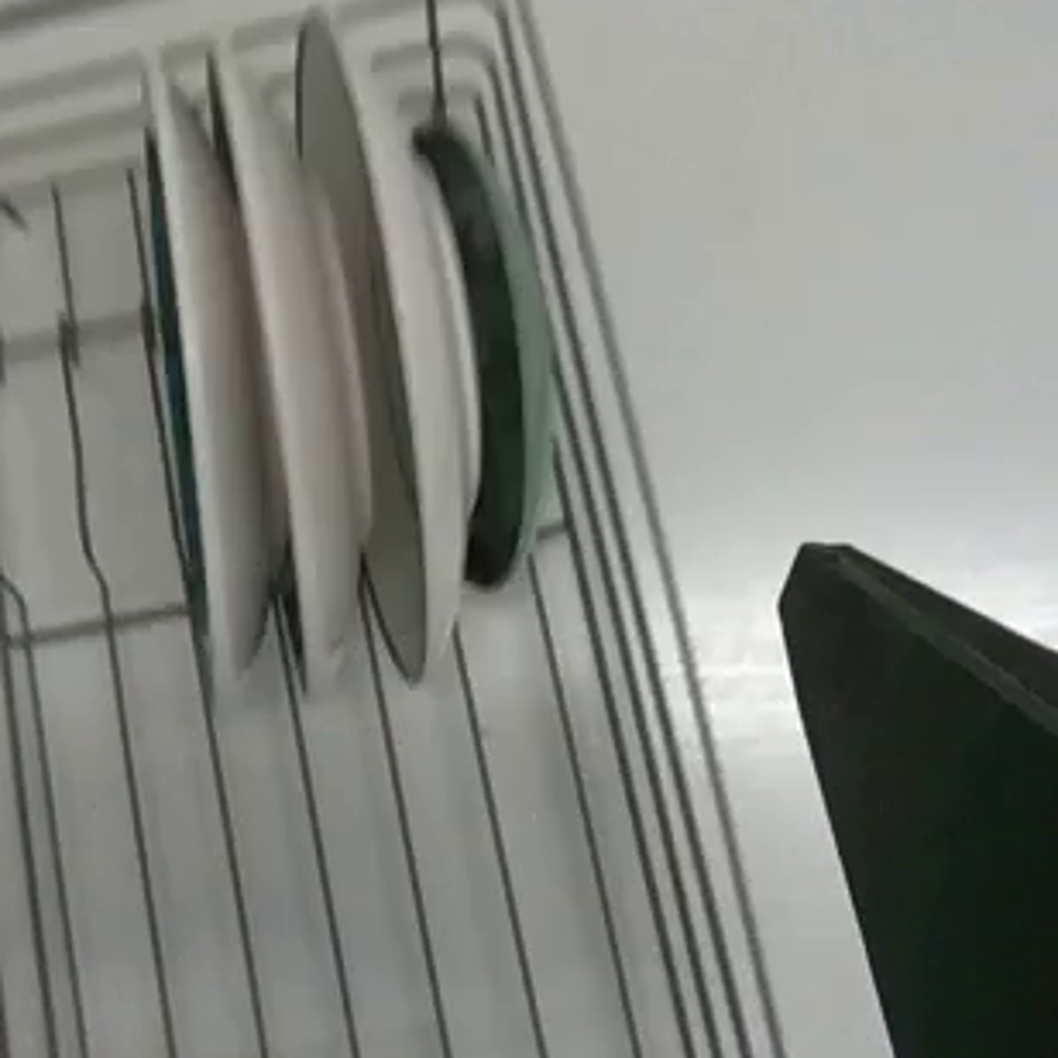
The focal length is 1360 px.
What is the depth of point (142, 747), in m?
0.489
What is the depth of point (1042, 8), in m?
0.515
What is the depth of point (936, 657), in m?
0.108
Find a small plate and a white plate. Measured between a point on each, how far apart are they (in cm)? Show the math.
Small plate: at (503, 290), depth: about 37.3 cm
White plate: at (307, 317), depth: about 34.3 cm
Difference in the image plane: about 5.3 cm
Depth difference = 37.3 - 34.3 = 3.0 cm
Distance = sqrt(difference in the image plane^2 + depth difference^2) = sqrt(5.3^2 + 3.0^2) = 6.1 cm
